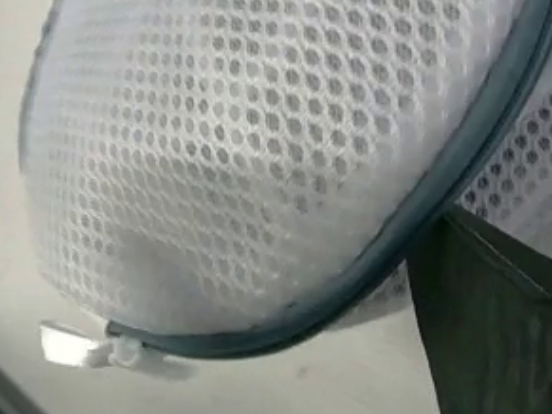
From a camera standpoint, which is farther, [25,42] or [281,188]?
[25,42]

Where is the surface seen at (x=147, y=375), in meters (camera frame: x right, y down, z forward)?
(-0.067, 0.085, 0.390)

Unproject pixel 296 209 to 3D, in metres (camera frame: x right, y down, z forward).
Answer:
(0.003, 0.000, 0.125)

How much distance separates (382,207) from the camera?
0.400 feet

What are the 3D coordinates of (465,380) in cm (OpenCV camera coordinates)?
(2.9, 2.6, 12.0)

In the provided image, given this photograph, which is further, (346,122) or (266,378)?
(266,378)

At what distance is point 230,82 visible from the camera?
0.13 meters

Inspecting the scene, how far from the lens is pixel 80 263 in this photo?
0.519ft

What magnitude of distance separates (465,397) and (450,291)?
1.6 centimetres

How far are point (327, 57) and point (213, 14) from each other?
0.093 ft

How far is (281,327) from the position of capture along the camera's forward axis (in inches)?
5.19

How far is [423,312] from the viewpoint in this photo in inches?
5.64

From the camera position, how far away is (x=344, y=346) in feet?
0.99

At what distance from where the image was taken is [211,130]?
0.13 metres

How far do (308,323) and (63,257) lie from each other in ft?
0.20

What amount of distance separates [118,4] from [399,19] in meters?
0.07

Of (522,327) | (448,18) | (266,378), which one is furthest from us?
(266,378)

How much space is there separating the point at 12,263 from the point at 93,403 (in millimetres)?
133

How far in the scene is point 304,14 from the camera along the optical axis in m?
0.13

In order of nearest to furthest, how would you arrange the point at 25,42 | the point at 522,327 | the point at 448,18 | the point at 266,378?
the point at 522,327
the point at 448,18
the point at 266,378
the point at 25,42

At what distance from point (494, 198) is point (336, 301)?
40mm

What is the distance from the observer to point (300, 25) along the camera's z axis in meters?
0.13

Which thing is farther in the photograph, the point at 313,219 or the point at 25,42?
the point at 25,42
